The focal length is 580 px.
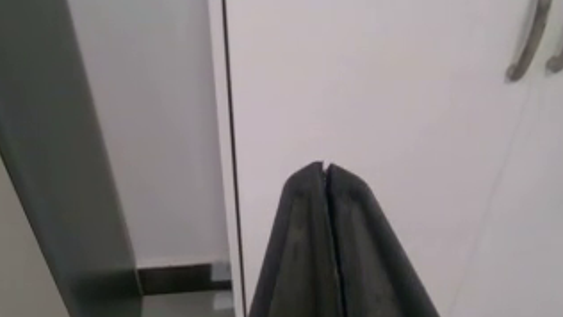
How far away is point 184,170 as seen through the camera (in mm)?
985

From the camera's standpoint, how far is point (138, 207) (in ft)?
3.380

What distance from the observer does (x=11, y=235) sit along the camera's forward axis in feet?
1.990

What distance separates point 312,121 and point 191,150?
444 mm

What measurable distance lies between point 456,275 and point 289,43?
1.342 feet

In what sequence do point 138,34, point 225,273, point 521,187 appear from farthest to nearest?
1. point 225,273
2. point 138,34
3. point 521,187

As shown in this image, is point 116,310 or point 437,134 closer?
point 437,134

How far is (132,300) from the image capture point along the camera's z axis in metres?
1.073

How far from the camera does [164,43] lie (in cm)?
83.4

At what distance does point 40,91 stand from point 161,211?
0.444m

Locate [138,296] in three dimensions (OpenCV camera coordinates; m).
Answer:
(-0.281, 0.271, 1.114)

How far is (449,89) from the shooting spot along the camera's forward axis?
0.545 meters

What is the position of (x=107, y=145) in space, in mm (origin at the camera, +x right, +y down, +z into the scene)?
(-279, -19, 935)

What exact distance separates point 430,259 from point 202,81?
41.4cm

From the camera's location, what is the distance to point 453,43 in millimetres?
513

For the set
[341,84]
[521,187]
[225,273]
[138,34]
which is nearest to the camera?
[341,84]

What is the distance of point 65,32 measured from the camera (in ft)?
2.451

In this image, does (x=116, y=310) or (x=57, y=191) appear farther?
(x=116, y=310)

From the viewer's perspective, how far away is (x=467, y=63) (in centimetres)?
52.8

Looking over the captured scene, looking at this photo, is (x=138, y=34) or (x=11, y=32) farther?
(x=138, y=34)

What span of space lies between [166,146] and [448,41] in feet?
1.824

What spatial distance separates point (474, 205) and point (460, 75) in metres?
0.183

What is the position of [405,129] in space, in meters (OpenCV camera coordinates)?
(0.119, -0.027, 0.571)
